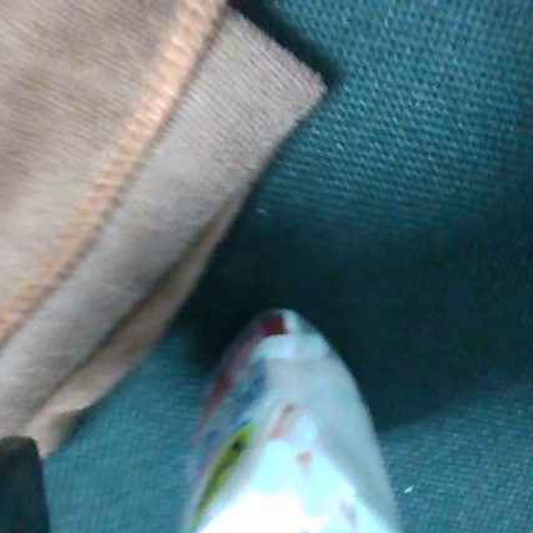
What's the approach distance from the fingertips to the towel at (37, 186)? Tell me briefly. 2.4cm in the pointing direction.
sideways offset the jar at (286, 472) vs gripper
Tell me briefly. For the jar at (286, 472): 0.8cm to the left.
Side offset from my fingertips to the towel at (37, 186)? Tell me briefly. Maybe 5.0cm to the left.
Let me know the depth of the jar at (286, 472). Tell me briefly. Its depth is about 11.5cm.
